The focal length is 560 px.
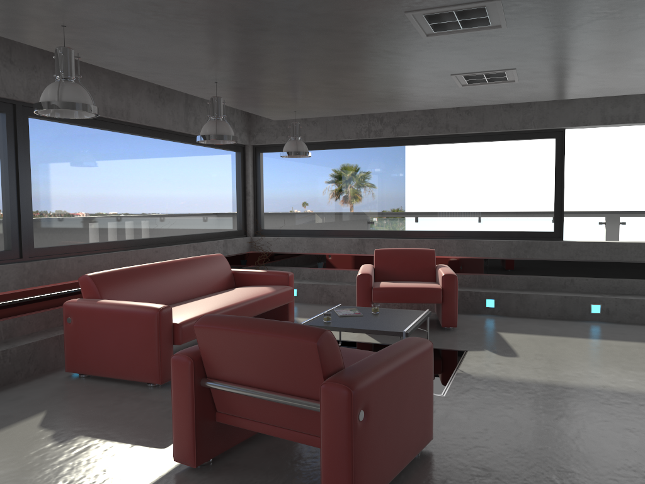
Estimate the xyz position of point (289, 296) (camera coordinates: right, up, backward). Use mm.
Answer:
(-387, -638, -6540)

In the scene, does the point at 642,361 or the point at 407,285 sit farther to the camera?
the point at 407,285

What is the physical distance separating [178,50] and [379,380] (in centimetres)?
291

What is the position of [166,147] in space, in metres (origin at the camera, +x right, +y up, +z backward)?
(-2.04, 1.23, -7.31)

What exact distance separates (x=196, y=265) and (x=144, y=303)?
1.74 metres

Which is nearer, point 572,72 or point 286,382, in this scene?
point 286,382

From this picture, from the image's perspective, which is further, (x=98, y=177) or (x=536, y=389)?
(x=98, y=177)

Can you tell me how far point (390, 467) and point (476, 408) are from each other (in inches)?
55.2

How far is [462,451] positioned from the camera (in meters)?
3.33

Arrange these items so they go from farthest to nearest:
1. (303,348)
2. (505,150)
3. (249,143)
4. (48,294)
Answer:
1. (249,143)
2. (505,150)
3. (48,294)
4. (303,348)

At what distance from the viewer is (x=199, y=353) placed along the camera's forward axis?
309 cm

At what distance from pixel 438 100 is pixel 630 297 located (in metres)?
3.45

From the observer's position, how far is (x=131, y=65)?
15.2ft

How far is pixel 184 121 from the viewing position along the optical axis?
741 centimetres

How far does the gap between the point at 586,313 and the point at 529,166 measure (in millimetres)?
2097

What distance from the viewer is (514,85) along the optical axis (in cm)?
554

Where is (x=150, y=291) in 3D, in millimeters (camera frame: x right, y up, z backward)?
(-1694, -486, -5494)

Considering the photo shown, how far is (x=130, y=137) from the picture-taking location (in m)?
6.68

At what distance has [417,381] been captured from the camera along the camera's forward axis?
123 inches

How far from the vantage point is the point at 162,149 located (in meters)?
7.24

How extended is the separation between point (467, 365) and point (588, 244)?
10.7 ft

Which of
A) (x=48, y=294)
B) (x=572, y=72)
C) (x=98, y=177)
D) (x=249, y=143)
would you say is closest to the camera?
(x=572, y=72)

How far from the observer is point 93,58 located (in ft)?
14.4
